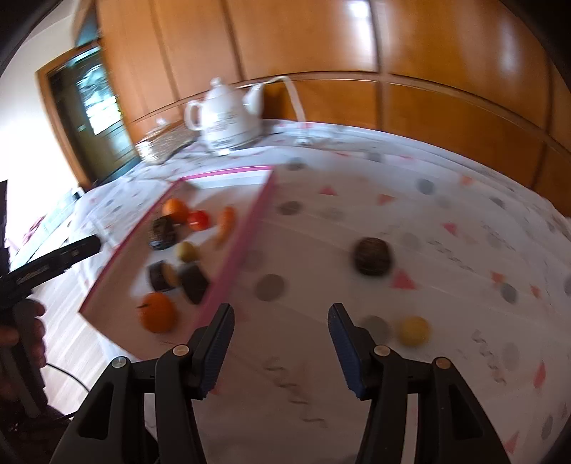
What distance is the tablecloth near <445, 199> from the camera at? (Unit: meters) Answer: It's roughly 0.251 m from the lens.
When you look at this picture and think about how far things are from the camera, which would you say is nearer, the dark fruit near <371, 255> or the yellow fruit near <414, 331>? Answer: The yellow fruit is nearer the lens.
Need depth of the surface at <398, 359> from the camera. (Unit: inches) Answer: Around 2.6 in.
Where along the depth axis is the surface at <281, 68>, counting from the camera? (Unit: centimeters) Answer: That's 39.3 cm.
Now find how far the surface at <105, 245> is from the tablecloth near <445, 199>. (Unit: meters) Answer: About 0.576 m, straight-line.
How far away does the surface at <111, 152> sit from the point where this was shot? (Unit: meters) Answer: I'd say 2.783 m.
